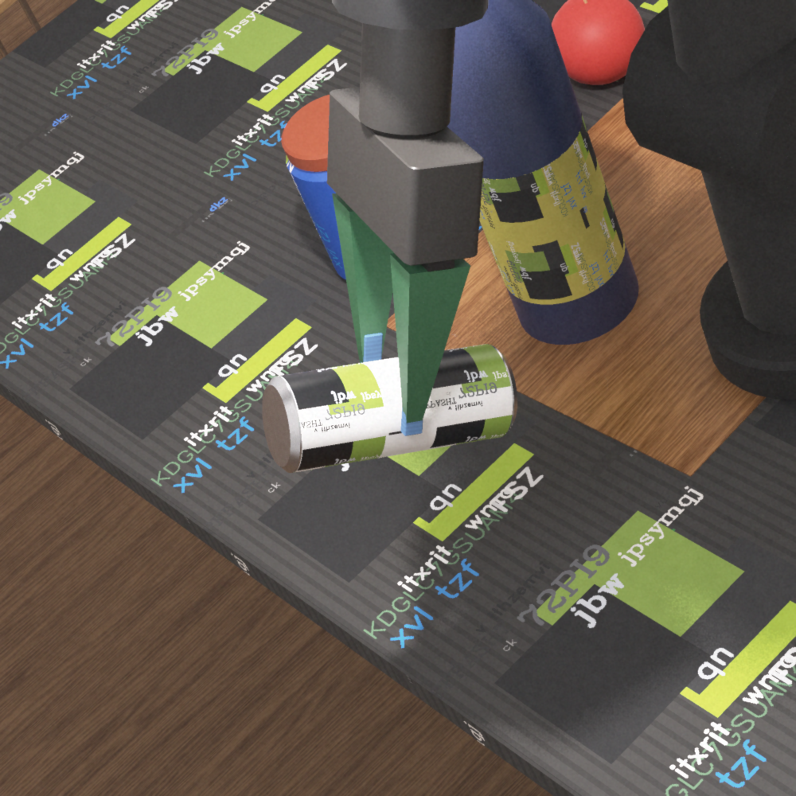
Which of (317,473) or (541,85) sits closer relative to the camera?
(541,85)

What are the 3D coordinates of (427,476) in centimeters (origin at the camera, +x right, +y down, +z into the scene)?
(2.0, 5.3, 141.8)

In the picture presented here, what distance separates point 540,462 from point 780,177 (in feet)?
0.90

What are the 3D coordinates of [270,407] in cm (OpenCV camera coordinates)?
(-6.9, 0.5, 114.2)

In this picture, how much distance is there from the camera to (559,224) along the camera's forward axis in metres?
1.39

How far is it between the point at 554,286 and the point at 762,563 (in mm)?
256

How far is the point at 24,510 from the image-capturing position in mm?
2885

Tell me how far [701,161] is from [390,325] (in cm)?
35.1

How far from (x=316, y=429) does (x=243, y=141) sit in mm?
685

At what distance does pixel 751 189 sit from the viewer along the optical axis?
48.63 inches

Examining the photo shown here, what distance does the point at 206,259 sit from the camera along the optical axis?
1.66 m

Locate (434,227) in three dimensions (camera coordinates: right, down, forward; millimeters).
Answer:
(18, -85, 1049)

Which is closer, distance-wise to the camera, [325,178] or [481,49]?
[481,49]

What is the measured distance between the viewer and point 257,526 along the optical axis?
1437mm

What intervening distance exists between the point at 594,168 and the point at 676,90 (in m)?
0.16

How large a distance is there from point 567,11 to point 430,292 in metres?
0.61

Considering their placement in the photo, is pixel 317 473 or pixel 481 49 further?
pixel 317 473

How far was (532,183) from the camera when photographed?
1.36 m

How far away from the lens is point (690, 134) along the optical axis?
1.24 m

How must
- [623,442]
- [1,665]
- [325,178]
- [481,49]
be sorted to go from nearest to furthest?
[481,49] < [623,442] < [325,178] < [1,665]

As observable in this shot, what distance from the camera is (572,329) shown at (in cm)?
144.8

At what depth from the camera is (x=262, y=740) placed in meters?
2.47

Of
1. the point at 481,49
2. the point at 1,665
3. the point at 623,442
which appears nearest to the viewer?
the point at 481,49
